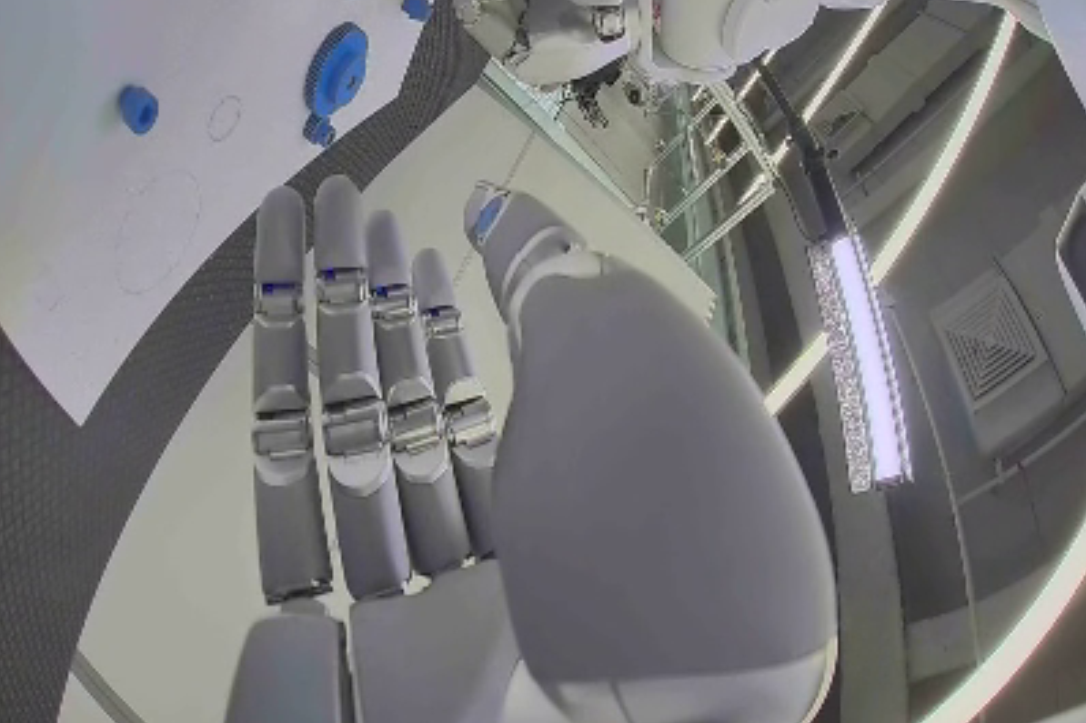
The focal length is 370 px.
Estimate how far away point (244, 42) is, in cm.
13.3
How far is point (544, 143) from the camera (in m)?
1.296
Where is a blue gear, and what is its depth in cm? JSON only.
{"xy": [334, 77], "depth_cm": 21.8}
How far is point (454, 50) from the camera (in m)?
0.485
